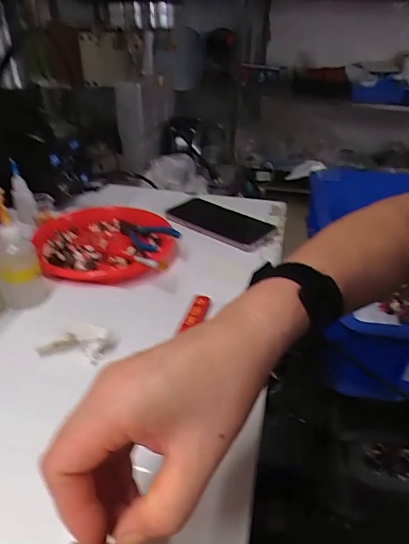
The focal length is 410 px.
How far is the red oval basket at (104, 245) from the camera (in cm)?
53.1
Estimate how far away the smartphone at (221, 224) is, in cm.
62.0
